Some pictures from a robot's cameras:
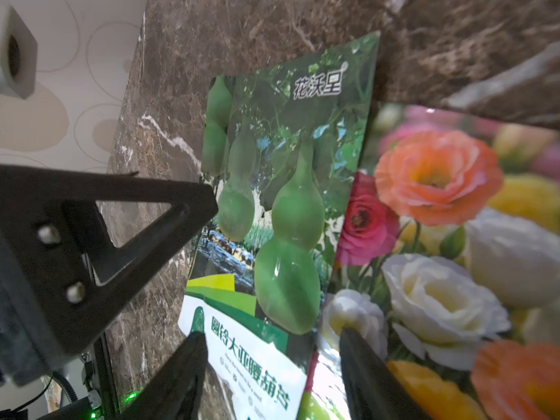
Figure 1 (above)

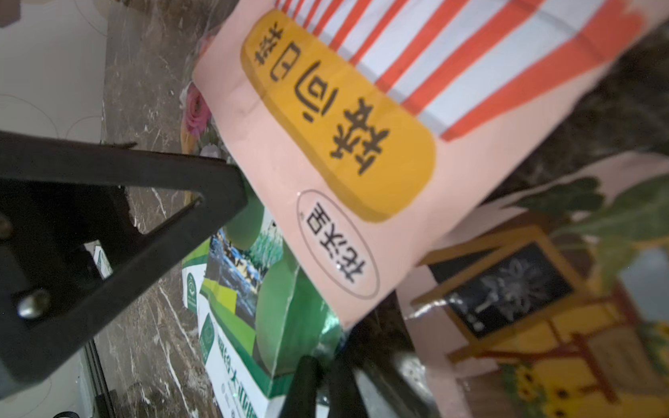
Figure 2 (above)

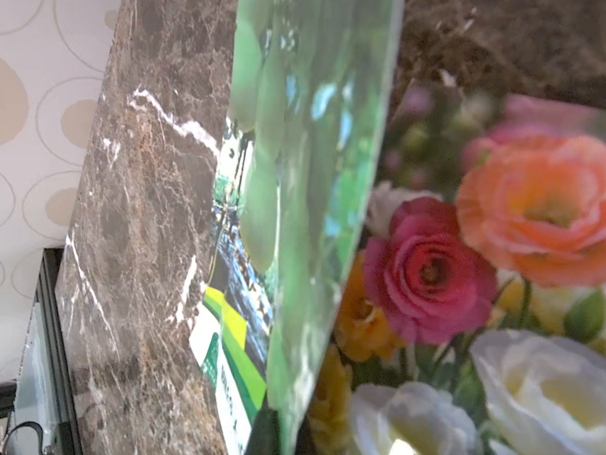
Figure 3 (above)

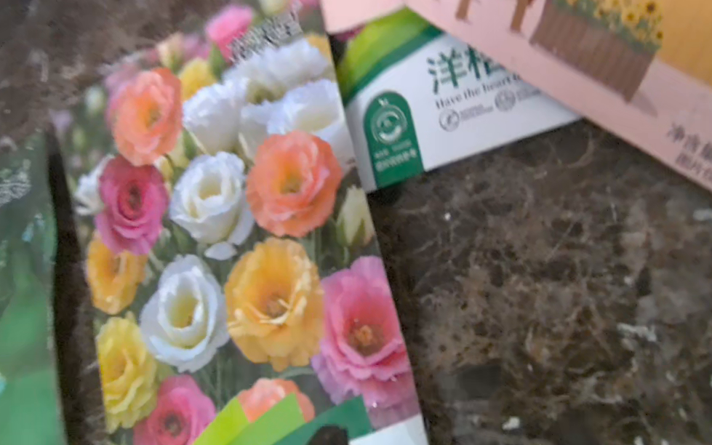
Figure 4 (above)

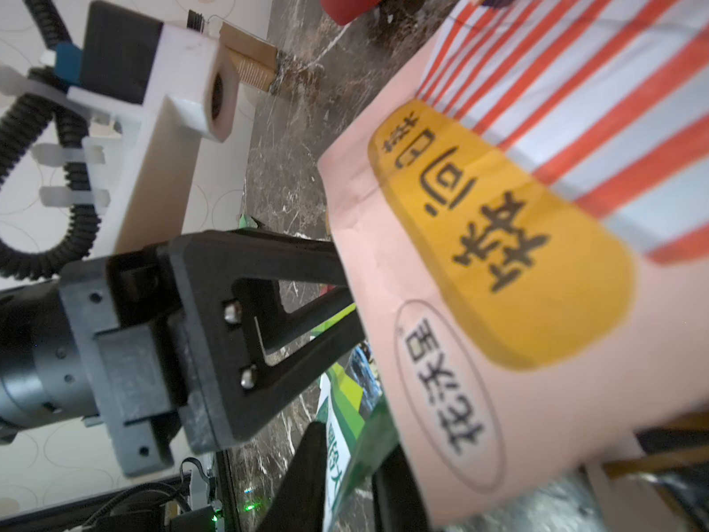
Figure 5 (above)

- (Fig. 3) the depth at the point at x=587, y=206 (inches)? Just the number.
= 3.1
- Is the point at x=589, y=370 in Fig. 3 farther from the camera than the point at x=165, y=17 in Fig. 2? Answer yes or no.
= No.
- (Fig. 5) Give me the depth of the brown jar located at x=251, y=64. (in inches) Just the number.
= 14.5
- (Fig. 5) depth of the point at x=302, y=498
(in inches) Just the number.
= 2.5
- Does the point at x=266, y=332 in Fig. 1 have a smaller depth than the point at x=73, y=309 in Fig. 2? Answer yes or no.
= No.
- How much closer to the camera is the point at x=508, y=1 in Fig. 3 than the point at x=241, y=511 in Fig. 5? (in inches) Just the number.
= 10.4
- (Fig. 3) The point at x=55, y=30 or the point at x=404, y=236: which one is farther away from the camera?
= point at x=55, y=30
